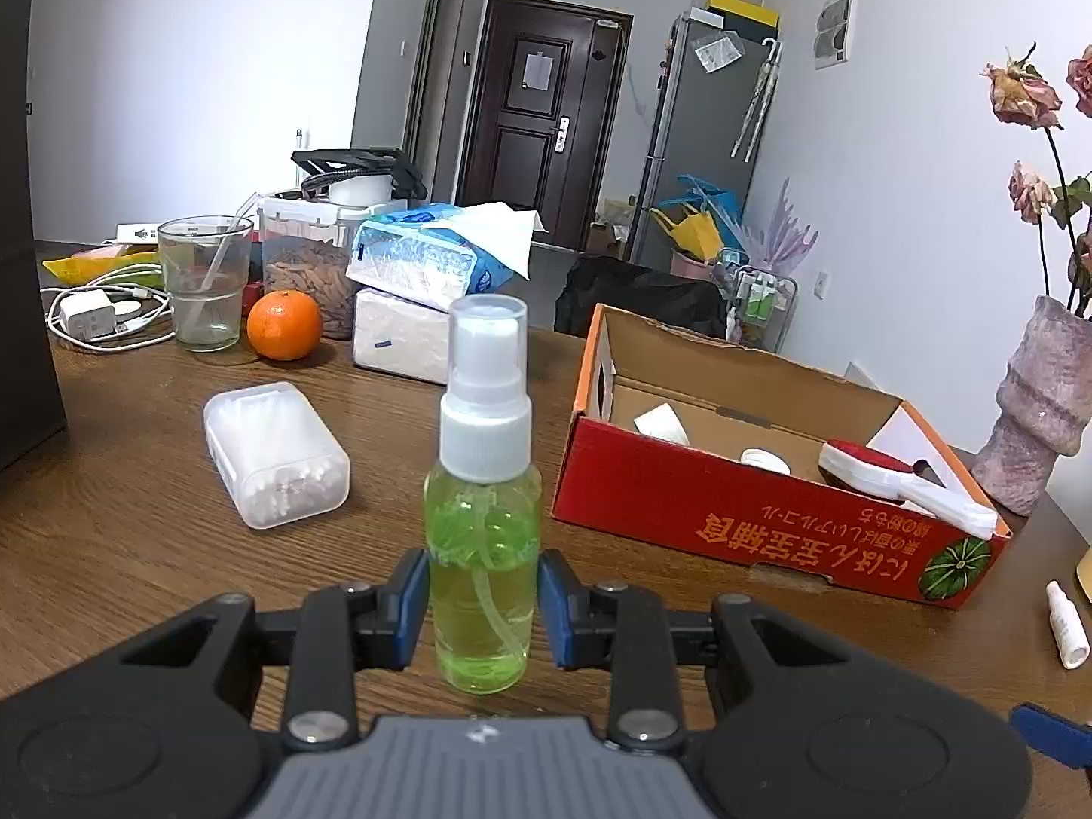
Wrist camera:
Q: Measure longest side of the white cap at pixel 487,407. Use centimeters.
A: close to 4.3 centimeters
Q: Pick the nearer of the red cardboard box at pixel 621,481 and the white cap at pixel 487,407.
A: It's the white cap.
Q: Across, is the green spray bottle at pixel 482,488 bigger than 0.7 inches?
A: Yes.
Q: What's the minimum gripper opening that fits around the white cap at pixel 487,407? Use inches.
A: Close to 0.7 inches.
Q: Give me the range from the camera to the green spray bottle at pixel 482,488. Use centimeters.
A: 13.0 centimeters.
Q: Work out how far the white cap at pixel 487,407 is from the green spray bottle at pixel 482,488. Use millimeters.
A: They're about 20 millimeters apart.
